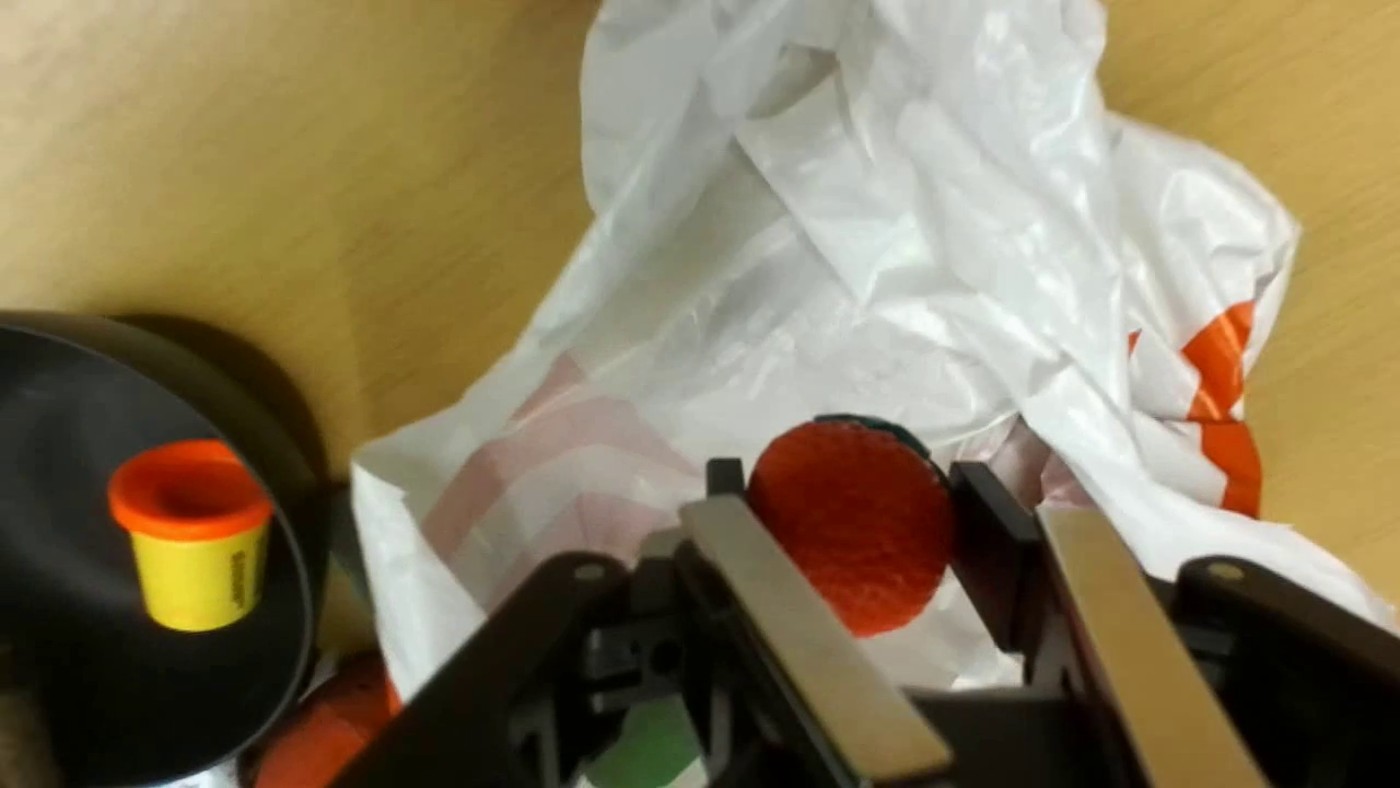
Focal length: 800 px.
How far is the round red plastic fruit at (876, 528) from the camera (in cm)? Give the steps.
Actual size ~ 4.2 cm
Opposite edges: (794, 428), (932, 597)
Apparent size = sqrt((932 - 794)**2 + (597 - 428)**2) = 218 px
Distance = focal length * actual size / apparent size = 800 * 4.2 / 218 = 15.4 cm
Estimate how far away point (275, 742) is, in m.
0.28
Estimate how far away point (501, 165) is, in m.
0.27
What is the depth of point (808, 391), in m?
0.29
